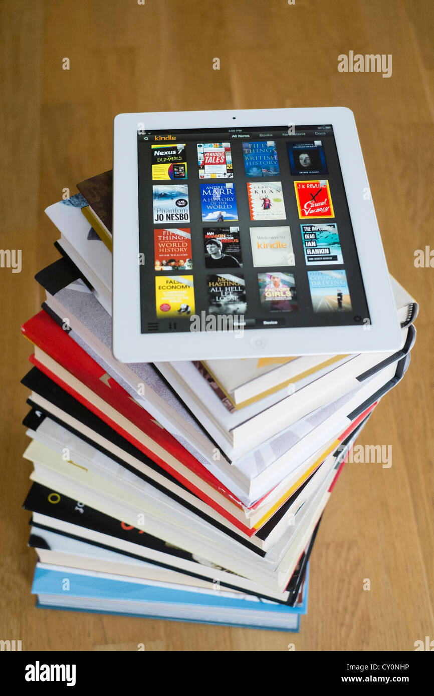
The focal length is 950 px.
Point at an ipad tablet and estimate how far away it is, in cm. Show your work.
Location: (244, 237)
Edge pixels: (115, 197), (389, 280)
Size in the image = sqrt((389 - 115)**2 + (280 - 197)**2) = 286 px
Real size ~ 19.1 cm
Distance from the camera = focal length * real size / size in the image = 950 * 19.1 / 286 = 63.4 cm
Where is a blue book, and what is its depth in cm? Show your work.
Location: (159, 599)
Edge pixels: (33, 584), (303, 613)
Size in the image = sqrt((303 - 33)**2 + (613 - 584)**2) = 272 px
Real size ~ 26.1 cm
Distance from the camera = focal length * real size / size in the image = 950 * 26.1 / 272 = 91.2 cm
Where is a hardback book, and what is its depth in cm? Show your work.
Location: (99, 198)
Edge pixels: (94, 176), (110, 237)
Size in the image = sqrt((110 - 94)**2 + (237 - 176)**2) = 63 px
Real size ~ 4.5 cm
Distance from the camera = focal length * real size / size in the image = 950 * 4.5 / 63 = 67.9 cm
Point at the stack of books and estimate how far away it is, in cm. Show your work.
Location: (179, 453)
Edge pixels: (36, 276), (304, 610)
Size in the image = sqrt((304 - 36)**2 + (610 - 276)**2) = 428 px
Real size ~ 34.4 cm
Distance from the camera = focal length * real size / size in the image = 950 * 34.4 / 428 = 76.4 cm
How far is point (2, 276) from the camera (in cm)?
109.9
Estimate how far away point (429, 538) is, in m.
0.98
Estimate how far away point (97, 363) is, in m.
0.74
